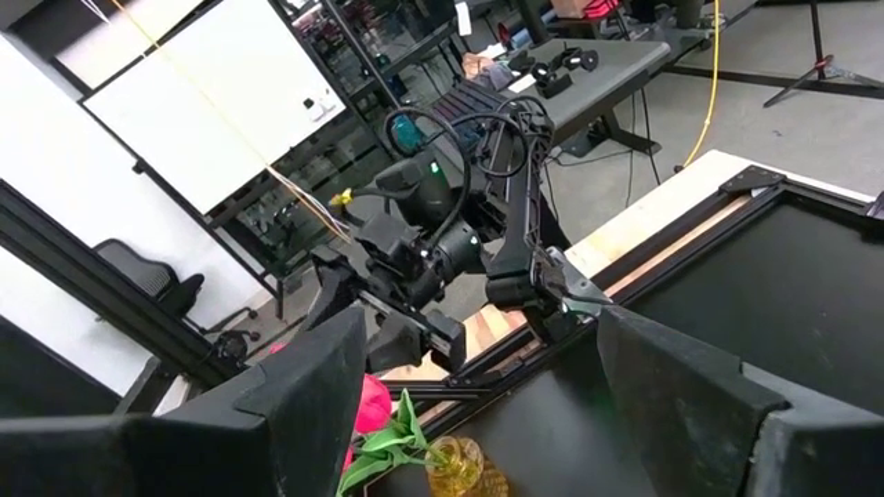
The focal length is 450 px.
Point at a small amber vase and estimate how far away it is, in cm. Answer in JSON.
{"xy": [464, 475], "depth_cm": 49.3}
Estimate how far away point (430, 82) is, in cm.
352.2
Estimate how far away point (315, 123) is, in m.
3.235
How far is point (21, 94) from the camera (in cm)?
257.1
